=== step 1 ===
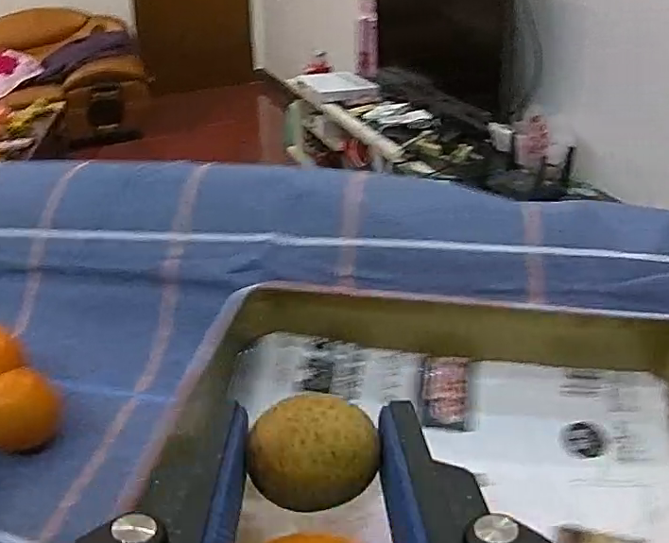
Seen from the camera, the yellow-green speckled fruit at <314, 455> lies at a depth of 0.1 m.
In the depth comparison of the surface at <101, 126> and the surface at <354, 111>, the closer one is the surface at <354, 111>.
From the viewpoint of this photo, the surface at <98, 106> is 3.0 m away.
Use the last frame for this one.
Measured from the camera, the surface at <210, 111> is 3.7 m away.
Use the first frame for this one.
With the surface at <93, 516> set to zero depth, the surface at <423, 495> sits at -0.1 m.
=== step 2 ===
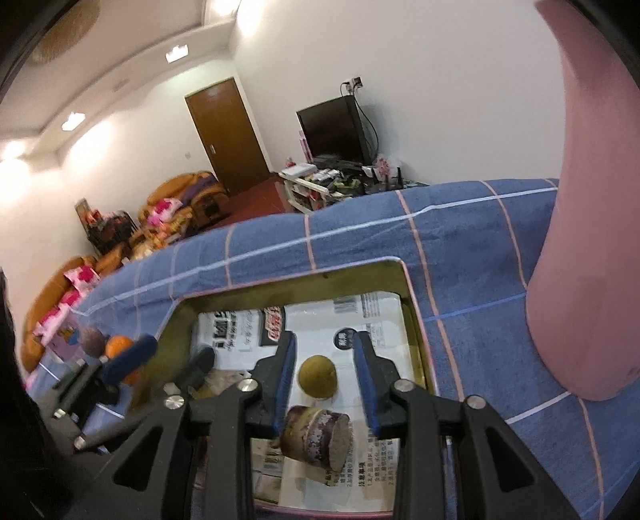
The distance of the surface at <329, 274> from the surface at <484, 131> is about 1.0 m.
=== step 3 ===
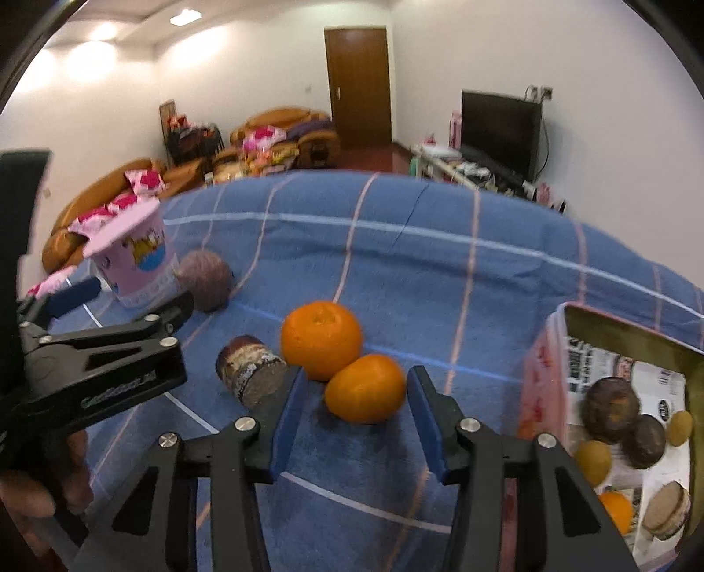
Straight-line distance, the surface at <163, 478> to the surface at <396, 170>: 3.3 m.
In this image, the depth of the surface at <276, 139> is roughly 2.7 m.
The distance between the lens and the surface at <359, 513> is 0.1 m.
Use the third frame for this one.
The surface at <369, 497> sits 0.1 m from the camera.
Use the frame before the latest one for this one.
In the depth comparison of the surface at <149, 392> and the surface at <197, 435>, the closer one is the surface at <197, 435>.
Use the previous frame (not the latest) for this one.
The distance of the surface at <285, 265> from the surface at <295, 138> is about 2.8 m.
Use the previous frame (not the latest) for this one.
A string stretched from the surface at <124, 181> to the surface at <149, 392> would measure 4.6 m.
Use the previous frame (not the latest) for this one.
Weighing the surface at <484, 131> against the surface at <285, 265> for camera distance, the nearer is the surface at <285, 265>.
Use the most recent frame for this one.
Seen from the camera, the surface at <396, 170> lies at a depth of 2.9 m.
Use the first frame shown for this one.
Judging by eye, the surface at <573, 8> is 1.3 m from the camera.
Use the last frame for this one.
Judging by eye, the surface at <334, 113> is 3.3 m from the camera.
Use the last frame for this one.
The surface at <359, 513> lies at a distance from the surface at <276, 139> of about 3.5 m.
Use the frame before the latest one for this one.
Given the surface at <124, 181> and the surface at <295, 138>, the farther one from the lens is the surface at <124, 181>.
